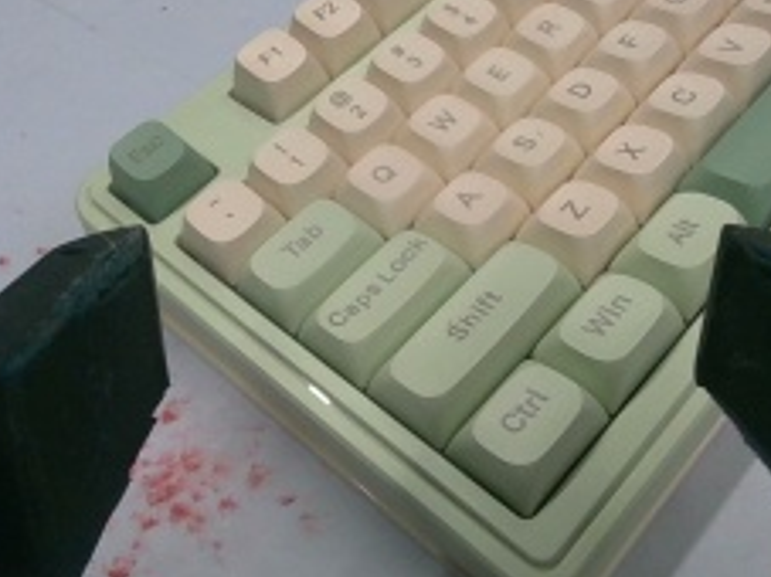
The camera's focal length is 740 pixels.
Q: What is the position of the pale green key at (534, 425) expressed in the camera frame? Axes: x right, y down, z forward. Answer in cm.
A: [2.3, 1.7, 11.9]
